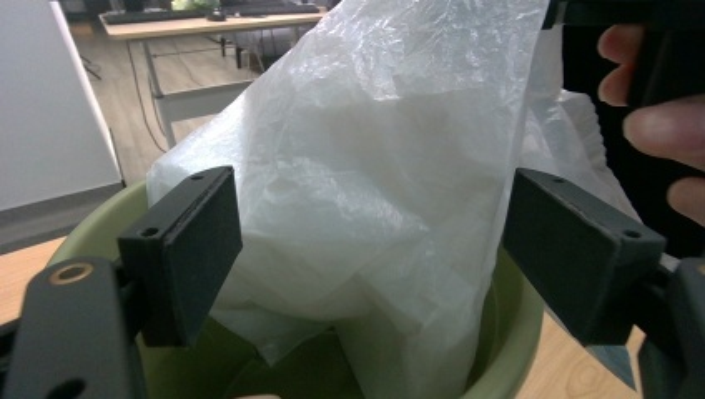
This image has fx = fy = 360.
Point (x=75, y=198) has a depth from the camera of 1.6 m.
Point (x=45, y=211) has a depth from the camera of 1.5 m.
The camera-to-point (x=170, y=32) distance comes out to 1.3 m.
